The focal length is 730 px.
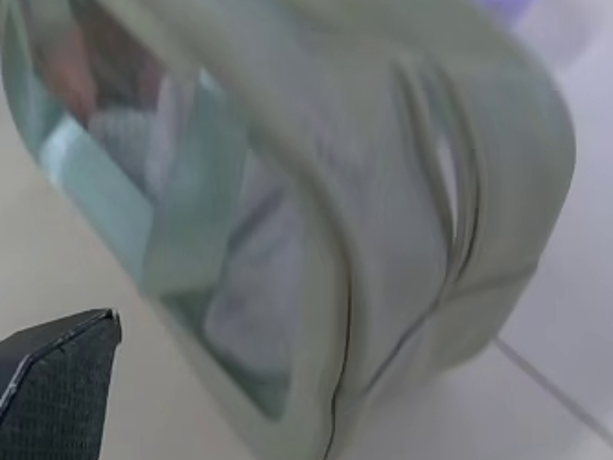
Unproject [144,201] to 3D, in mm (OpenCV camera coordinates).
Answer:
(-57, -10, 260)

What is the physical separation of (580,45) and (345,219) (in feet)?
1.215

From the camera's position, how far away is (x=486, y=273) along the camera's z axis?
214 millimetres

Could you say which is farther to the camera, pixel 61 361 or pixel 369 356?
pixel 369 356

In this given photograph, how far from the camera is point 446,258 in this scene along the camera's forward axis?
197 mm

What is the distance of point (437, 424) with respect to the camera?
0.950ft

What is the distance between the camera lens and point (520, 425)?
0.291 meters

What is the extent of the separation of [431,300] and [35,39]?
184mm

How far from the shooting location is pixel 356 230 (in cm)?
17.5

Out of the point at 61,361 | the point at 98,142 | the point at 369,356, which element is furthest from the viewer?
the point at 98,142

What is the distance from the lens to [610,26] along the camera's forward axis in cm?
49.6

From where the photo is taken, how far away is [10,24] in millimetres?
294

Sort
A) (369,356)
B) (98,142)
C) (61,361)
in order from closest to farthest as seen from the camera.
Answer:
(61,361) → (369,356) → (98,142)

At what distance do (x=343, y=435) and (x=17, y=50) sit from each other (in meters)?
0.201

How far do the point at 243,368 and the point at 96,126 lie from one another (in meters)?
0.108

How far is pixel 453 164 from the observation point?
0.191m

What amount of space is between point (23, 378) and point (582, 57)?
0.465m

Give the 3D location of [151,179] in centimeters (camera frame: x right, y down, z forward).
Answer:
(-5.3, -1.7, 25.0)

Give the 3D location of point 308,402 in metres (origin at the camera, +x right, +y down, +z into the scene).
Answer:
(0.001, 0.053, 0.220)

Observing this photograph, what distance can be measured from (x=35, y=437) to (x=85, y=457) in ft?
0.054

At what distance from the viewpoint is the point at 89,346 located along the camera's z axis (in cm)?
9.1
